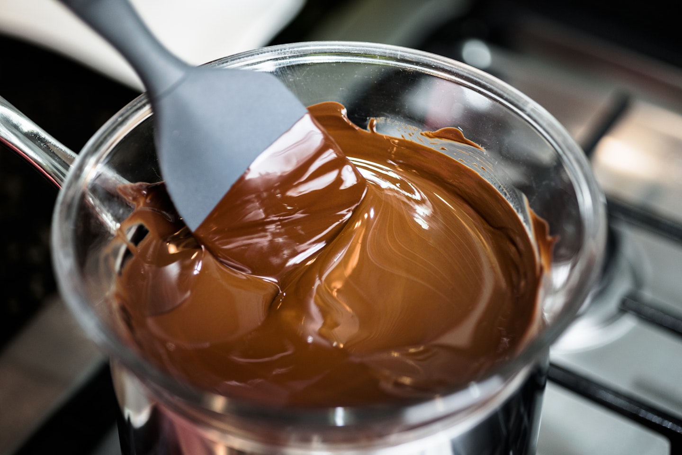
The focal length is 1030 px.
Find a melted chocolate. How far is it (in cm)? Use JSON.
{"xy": [337, 280], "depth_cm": 33.7}
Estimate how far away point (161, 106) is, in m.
0.322
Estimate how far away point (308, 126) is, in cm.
33.9
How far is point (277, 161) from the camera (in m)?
0.337
